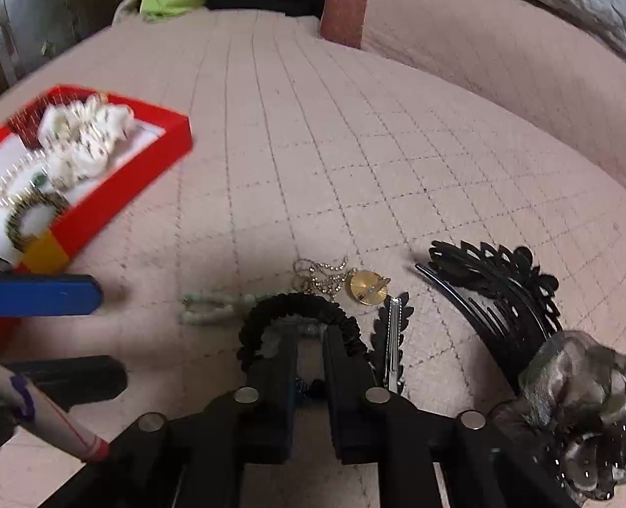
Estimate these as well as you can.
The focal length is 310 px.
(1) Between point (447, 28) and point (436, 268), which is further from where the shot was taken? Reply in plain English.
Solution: Measured from the camera, the farther of point (436, 268) and point (447, 28) is point (447, 28).
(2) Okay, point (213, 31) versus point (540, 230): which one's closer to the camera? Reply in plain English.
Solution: Depth-wise, of point (213, 31) and point (540, 230), the nearer is point (540, 230).
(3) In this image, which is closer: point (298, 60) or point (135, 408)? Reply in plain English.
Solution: Looking at point (298, 60) and point (135, 408), the camera sits closer to point (135, 408).
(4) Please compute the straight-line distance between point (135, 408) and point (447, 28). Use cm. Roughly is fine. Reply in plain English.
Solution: The distance of point (135, 408) from point (447, 28) is about 54 cm.
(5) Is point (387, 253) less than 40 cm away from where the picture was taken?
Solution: Yes.
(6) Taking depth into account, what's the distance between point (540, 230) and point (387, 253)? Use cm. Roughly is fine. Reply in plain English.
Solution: Going straight from point (540, 230) to point (387, 253) covers 14 cm.
